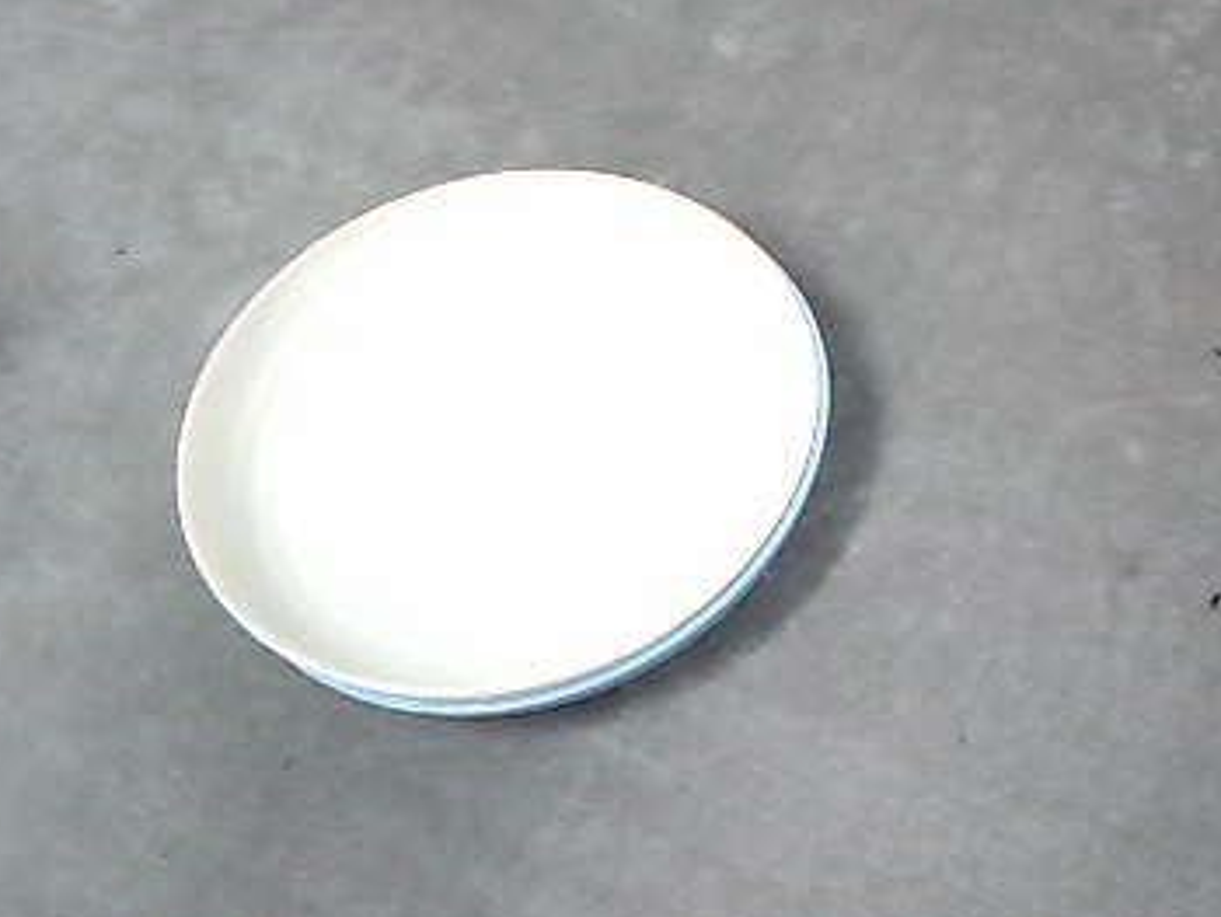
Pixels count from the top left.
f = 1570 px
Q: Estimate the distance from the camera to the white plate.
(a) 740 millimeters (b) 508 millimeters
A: (b) 508 millimeters
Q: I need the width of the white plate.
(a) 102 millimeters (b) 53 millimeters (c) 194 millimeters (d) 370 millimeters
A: (c) 194 millimeters
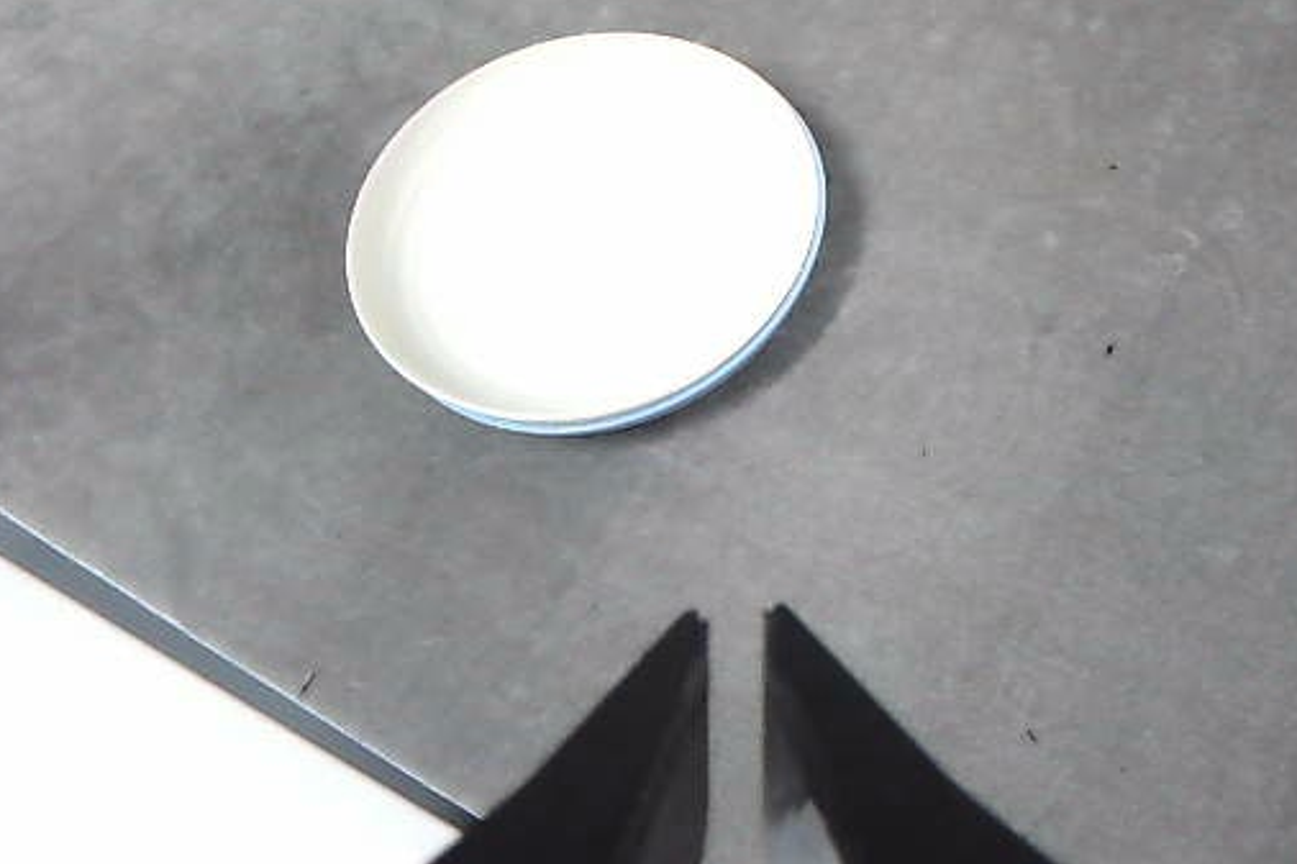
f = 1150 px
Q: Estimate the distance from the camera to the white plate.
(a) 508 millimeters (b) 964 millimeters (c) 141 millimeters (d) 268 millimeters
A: (a) 508 millimeters
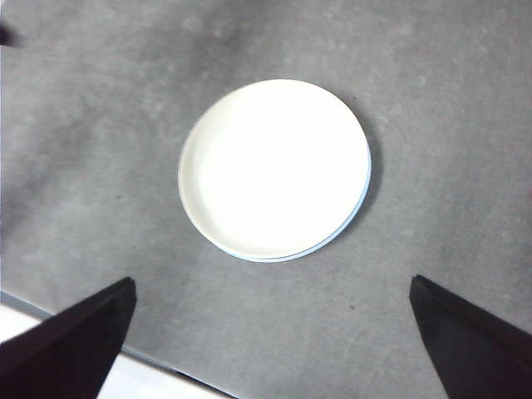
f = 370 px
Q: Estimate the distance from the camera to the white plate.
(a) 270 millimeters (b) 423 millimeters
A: (b) 423 millimeters
